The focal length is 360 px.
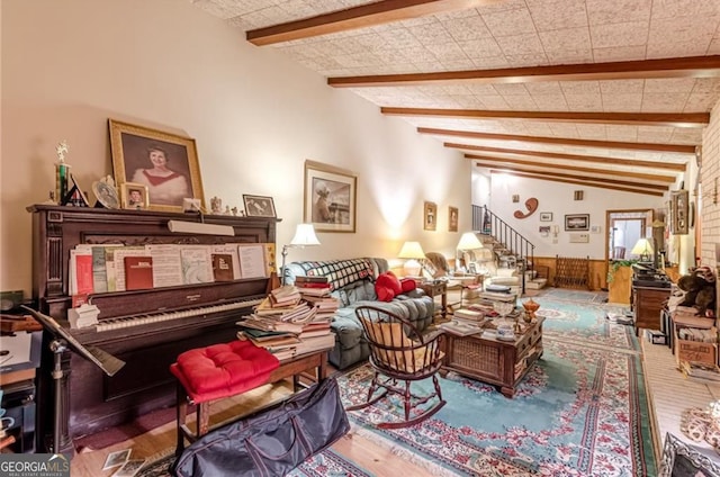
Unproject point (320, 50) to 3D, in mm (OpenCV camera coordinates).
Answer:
(-427, -2013, 3816)

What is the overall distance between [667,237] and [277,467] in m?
9.49

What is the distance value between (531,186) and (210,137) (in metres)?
9.66

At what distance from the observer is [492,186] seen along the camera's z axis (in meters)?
11.3

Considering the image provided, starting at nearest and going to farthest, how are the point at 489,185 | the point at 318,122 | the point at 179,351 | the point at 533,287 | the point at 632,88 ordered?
the point at 179,351, the point at 632,88, the point at 318,122, the point at 533,287, the point at 489,185

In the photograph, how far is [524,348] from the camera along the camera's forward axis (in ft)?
11.0

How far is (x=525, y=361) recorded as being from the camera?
3.42 metres

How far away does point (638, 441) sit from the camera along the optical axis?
93.4 inches

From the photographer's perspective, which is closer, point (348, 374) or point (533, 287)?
point (348, 374)

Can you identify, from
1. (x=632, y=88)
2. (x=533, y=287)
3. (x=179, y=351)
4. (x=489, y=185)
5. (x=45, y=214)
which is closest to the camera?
(x=45, y=214)

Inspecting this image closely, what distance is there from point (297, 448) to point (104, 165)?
2.45m

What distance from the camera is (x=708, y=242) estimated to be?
368 cm

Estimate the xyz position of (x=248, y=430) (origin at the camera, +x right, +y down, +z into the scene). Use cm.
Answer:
(-63, 109, 202)

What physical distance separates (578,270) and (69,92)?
10922 mm

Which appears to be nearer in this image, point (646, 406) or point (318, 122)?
point (646, 406)

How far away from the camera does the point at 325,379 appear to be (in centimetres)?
250

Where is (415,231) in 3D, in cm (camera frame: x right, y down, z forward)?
(106, -14, 683)

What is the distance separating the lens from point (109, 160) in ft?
8.93

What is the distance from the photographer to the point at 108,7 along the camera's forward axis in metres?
2.67

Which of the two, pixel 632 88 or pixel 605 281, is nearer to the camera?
pixel 632 88

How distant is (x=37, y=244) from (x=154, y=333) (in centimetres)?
89

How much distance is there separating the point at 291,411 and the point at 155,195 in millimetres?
1982

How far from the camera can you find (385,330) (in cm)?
260
